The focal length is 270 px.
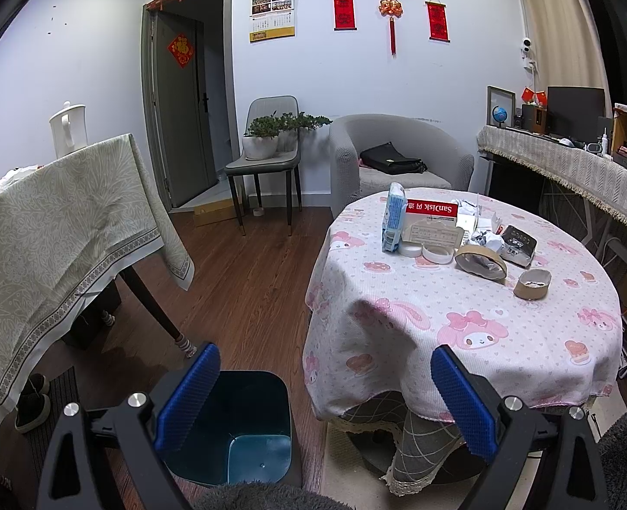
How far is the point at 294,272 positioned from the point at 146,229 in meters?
0.779

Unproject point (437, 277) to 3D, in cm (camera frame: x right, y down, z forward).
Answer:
(13.5, 2.4, 26.8)

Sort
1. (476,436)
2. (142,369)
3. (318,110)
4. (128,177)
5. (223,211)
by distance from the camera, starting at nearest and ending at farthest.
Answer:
(476,436) → (128,177) → (142,369) → (318,110) → (223,211)

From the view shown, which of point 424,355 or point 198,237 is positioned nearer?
point 424,355

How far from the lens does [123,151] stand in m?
0.441

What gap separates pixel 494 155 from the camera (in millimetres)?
1338

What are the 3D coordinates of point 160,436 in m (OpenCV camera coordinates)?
(-0.046, 0.052, 0.055)

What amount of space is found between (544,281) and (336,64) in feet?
5.769

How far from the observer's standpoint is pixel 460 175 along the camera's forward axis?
1.120 metres

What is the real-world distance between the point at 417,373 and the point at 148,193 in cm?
63.6

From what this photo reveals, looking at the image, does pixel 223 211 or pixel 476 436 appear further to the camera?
pixel 223 211

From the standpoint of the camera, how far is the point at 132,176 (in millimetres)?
475

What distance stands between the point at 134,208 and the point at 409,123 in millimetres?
1563

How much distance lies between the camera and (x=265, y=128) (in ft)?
4.328

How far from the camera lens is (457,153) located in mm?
1108

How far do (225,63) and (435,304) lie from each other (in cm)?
205.5

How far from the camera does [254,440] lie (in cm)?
55.5

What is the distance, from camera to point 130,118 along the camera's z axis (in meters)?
1.562

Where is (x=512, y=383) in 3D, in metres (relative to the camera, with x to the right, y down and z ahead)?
(0.163, 0.103, 0.154)

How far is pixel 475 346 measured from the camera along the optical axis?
0.594 feet

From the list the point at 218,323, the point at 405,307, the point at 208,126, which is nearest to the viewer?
the point at 405,307

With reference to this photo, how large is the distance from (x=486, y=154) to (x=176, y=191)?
8.564 ft

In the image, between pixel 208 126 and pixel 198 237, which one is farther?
pixel 208 126
